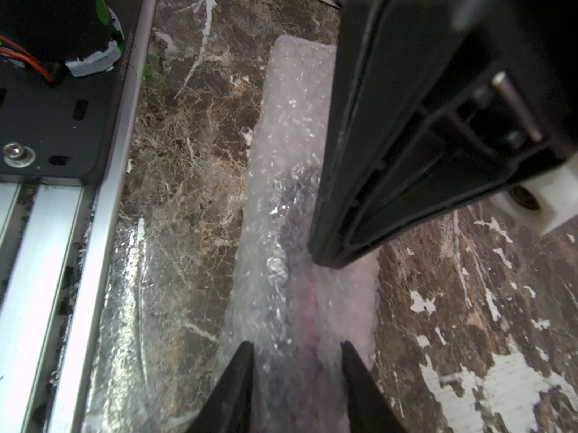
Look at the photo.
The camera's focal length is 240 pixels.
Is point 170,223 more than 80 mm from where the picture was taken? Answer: Yes
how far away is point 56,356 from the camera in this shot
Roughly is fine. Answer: About 12 cm
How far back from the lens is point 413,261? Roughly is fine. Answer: About 19 cm
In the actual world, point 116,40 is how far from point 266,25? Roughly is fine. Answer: About 13 cm
